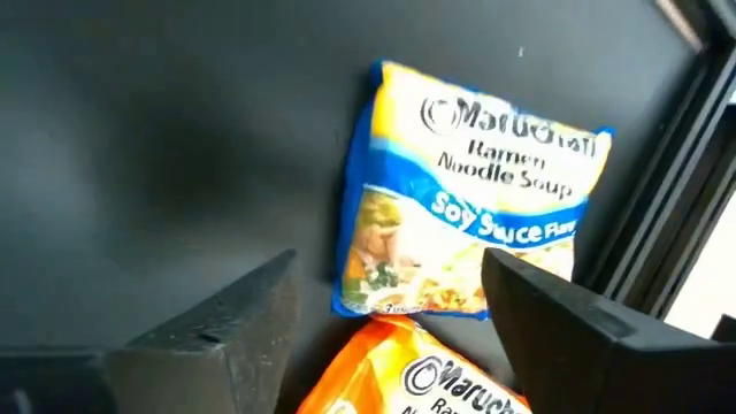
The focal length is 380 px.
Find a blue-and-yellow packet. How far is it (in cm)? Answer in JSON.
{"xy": [467, 201], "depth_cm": 15.9}
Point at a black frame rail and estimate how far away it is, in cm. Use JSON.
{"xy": [680, 173], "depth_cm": 24.1}
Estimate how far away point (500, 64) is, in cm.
19.6
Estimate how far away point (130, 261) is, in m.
0.15
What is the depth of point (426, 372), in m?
0.17
